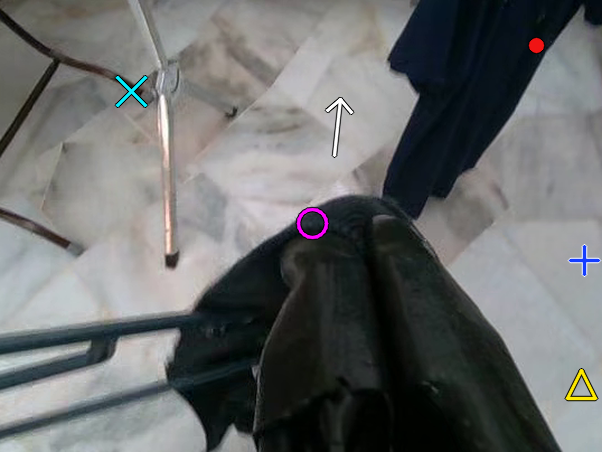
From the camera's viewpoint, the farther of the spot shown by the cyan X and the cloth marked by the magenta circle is the spot shown by the cyan X.
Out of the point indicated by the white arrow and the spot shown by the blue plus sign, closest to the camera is the spot shown by the blue plus sign.
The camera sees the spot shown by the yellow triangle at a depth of 81 cm.
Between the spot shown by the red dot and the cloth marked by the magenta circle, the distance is 69 cm.
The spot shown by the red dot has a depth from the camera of 64 cm.
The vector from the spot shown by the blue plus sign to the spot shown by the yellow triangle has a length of 26 cm.
